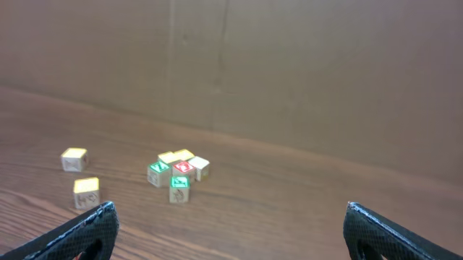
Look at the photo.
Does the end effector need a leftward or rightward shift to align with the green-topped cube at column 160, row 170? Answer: Left.
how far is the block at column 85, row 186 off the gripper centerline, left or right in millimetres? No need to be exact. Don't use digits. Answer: Two hundred thirteen millimetres left.
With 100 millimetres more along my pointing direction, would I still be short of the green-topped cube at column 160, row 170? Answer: Yep.
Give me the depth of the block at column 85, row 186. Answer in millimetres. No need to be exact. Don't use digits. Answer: Three hundred forty-four millimetres.
